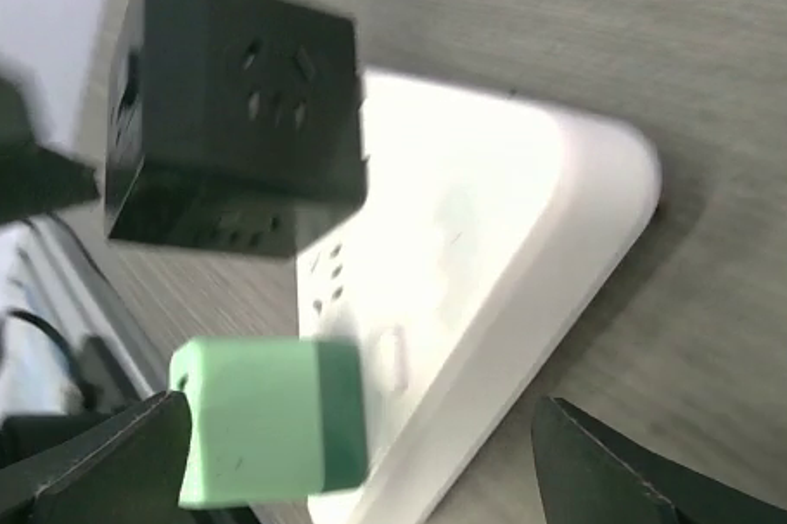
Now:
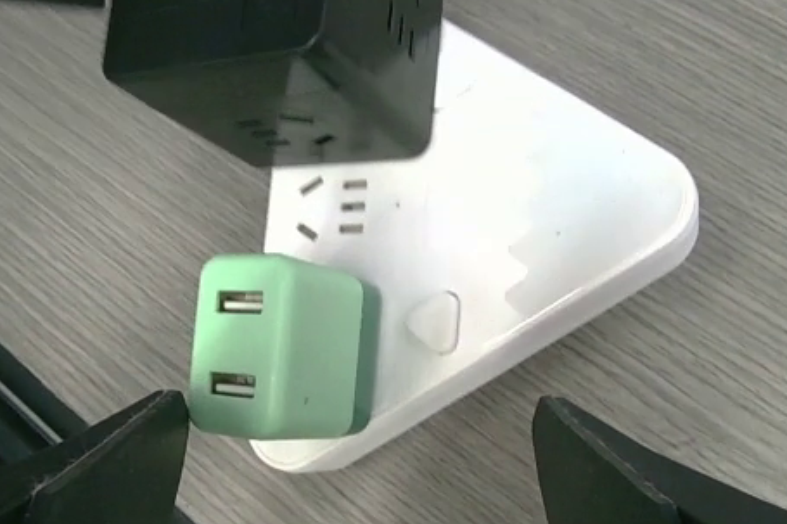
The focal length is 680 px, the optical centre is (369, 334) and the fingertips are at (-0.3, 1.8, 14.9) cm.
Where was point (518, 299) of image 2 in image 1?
[447, 314]
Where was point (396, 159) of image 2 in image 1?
[352, 217]
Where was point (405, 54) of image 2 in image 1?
[287, 128]
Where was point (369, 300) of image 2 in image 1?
[336, 355]
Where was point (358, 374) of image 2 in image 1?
[325, 429]
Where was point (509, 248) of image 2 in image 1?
[437, 263]
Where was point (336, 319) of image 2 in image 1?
[270, 383]
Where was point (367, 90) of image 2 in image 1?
[242, 176]
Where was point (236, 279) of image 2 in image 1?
[183, 365]
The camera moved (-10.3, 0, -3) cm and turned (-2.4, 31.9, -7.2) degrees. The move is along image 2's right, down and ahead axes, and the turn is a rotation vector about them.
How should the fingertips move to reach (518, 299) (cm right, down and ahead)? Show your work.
Same point in image 1: (447, 314)
Lens distortion: small
Without the rotation = (447, 314) rotated by (2.4, -31.9, 7.2) degrees = (52, 266)
Parallax in x = 52 - 518 = -466 px
Pixels from centre = 52 - 369 = -317 px
Depth = (focal length * move right - pixels from centre * move ahead) / parallax = (680 * (-10.3) - (-317) * (-3)) / (-466) = (-7004 - 951) / (-466) = -7955 / (-466) = 17.1 cm
Right of the camera = (x - centre x) * depth / focal length = (518 - 369) * 17.1 / 680 = 3.7 cm
Down from the camera = (y - centre y) * depth / focal length = (299 - 334) * 17.1 / 680 = -0.9 cm
Offset = (right, down, depth) - fingertips = (3.7, -0.9, 17.1) - (-0.3, 1.8, 14.9) = (4.0, -2.7, 2.2) cm
Between the fingers? no
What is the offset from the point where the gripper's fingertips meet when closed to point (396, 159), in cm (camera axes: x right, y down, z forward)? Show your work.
Same point in image 1: (352, 217)
Lens distortion: small
Without the rotation = (352, 217) rotated by (2.4, -31.9, 7.2) degrees = (-57, 133)
Parallax in x = -57 - 396 = -453 px
Pixels from centre = -57 - 369 = -426 px
Depth = (focal length * move right - pixels from centre * move ahead) / parallax = (680 * (-10.3) - (-426) * (-3)) / (-453) = (-7004 - 1278) / (-453) = -8282 / (-453) = 18.3 cm
Right of the camera = (x - centre x) * depth / focal length = (396 - 369) * 18.3 / 680 = 0.7 cm
Down from the camera = (y - centre y) * depth / focal length = (159 - 334) * 18.3 / 680 = -4.7 cm
Offset = (right, down, depth) - fingertips = (0.7, -4.7, 18.3) - (-0.3, 1.8, 14.9) = (1.0, -6.5, 3.4) cm
Between the fingers? no
